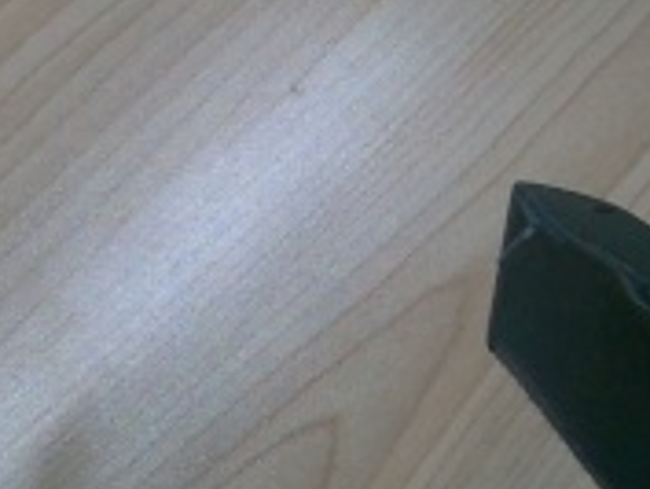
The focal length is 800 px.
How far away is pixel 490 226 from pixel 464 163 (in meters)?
0.01

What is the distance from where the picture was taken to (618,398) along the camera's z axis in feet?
0.30

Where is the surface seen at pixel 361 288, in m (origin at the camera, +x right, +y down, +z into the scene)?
(0.006, 0.009, 0.162)

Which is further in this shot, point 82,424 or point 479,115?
point 479,115

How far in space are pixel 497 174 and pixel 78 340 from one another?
0.309 ft

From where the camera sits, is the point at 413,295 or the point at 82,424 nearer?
the point at 82,424

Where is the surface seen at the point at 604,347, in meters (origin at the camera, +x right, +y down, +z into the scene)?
(0.029, 0.011, 0.092)

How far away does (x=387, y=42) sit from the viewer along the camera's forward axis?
0.19m

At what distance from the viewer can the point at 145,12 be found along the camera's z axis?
181 mm

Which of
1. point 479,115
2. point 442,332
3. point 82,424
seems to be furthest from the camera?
point 479,115

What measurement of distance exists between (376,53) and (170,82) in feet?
0.16

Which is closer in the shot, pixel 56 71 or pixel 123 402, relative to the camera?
pixel 123 402

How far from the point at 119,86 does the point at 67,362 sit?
0.208 ft

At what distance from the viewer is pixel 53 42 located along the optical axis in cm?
17.3

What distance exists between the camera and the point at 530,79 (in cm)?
19.1

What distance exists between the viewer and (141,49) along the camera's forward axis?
17.7cm

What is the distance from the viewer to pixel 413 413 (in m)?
0.15

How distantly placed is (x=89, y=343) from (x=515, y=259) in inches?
3.18

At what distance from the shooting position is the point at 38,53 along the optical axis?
17.1cm

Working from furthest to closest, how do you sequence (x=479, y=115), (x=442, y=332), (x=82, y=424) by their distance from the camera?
(x=479, y=115), (x=442, y=332), (x=82, y=424)

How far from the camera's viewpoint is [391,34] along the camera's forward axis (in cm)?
19.0

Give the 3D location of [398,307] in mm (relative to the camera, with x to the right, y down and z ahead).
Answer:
(13, 12, 162)

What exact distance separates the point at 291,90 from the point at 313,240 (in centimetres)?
3.7
